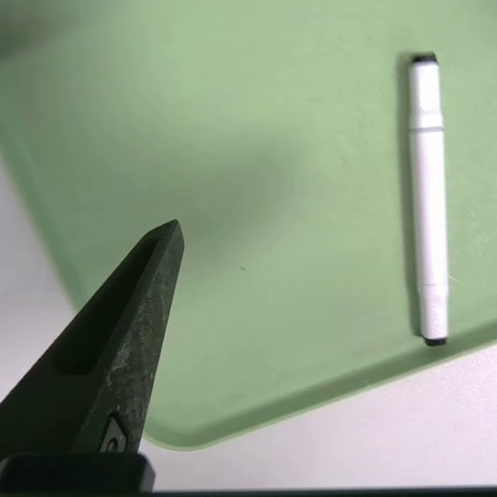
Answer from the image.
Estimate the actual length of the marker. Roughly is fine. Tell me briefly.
Tip to tip, the marker measures about 15 centimetres.

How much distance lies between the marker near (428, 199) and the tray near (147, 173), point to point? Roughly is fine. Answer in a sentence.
Going straight from the marker to the tray covers 15 centimetres.

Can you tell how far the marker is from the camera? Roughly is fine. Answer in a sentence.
In camera coordinates, the marker has a depth of 23 centimetres.

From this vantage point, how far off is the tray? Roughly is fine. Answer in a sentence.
The tray has a depth from the camera of 23 centimetres.

